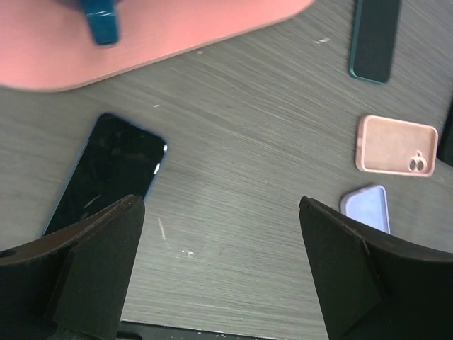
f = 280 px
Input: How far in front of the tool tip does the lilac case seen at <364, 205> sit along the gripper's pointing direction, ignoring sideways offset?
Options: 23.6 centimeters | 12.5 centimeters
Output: 12.5 centimeters
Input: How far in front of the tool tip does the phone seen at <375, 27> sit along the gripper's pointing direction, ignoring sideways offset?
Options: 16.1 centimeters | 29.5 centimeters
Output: 29.5 centimeters
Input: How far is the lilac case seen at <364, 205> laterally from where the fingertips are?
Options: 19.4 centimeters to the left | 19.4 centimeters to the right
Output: 19.4 centimeters to the right
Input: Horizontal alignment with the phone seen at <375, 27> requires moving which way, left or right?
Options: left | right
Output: right
